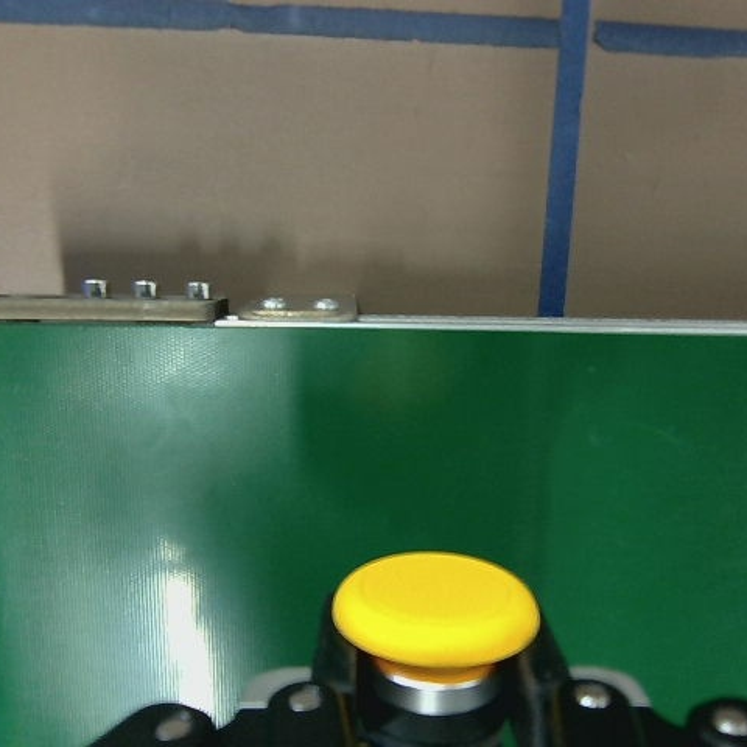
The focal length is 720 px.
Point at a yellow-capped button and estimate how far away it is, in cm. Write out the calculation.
Pixel: (439, 610)
Edges: (333, 610), (537, 610)
Apparent size = 537 - 333 = 204 px
Physical size ~ 3.9 cm
Depth = focal length * physical size / apparent size = 720 * 3.9 / 204 = 13.8 cm
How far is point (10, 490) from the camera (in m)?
0.206
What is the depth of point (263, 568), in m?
0.214
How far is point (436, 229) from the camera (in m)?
0.265
